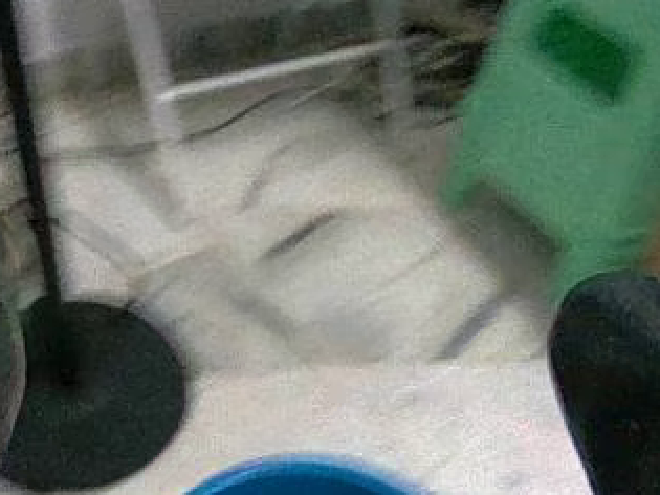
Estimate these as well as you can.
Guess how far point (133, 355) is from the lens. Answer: Its depth is about 98.4 cm.
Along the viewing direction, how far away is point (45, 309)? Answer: Depth: 86.4 cm.
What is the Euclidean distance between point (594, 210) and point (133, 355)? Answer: Around 58.3 cm, point to point.
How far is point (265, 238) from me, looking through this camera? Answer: Approximately 119.1 cm.
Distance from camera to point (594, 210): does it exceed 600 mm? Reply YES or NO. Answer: YES
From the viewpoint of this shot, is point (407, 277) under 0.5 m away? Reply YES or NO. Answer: NO
